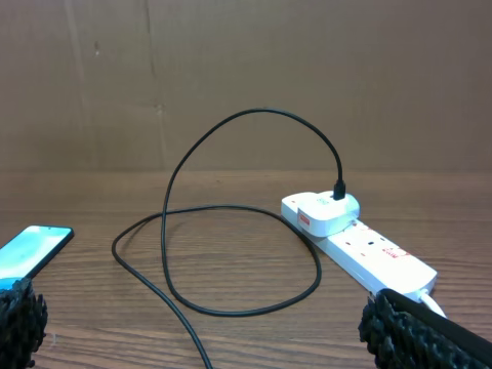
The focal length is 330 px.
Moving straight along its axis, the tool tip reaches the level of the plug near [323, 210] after 26.2 cm.
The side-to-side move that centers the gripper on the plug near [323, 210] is 12.5 cm right.
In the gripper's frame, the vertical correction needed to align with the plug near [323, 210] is 11.5 cm down.
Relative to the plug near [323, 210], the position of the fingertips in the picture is lower.
